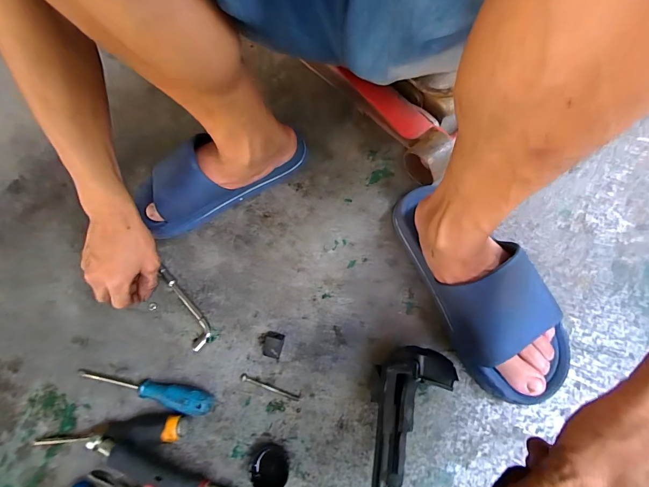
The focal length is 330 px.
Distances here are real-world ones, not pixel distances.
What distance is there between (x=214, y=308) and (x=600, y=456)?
41.4 cm

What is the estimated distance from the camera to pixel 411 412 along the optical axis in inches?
14.91

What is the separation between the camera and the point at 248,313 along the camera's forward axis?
449 millimetres

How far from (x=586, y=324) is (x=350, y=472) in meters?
0.329

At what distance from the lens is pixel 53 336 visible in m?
0.459

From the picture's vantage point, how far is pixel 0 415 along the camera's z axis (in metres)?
0.428

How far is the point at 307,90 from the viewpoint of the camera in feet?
1.904

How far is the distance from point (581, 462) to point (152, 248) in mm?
451

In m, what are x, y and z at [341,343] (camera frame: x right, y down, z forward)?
(0.022, 0.128, 0.422)

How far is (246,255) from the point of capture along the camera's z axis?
18.94 inches

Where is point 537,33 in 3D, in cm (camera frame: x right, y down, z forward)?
(9.7, -9.6, 15.0)

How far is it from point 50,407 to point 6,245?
0.895 feet

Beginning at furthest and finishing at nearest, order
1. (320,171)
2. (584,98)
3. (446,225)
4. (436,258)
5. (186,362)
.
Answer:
1. (320,171)
2. (186,362)
3. (436,258)
4. (446,225)
5. (584,98)

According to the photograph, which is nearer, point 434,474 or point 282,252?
point 434,474

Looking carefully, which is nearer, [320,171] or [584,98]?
[584,98]

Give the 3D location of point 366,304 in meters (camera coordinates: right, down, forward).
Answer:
(0.056, 0.081, 0.438)

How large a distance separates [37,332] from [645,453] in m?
0.637

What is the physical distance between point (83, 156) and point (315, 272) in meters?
0.300

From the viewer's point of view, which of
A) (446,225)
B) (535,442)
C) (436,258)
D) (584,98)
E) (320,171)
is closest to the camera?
(584,98)

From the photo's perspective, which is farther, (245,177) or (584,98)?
(245,177)

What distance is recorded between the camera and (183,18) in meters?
0.214

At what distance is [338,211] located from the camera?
1.605 feet

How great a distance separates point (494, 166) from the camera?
243 millimetres
